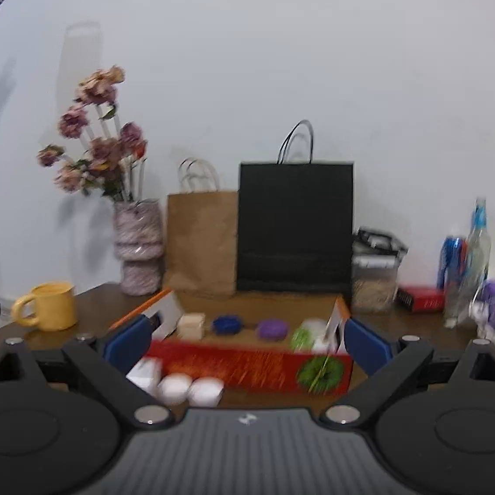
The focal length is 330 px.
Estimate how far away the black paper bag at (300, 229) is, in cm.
71.2
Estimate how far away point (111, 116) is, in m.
0.601
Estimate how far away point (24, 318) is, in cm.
52.0
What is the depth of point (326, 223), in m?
0.671
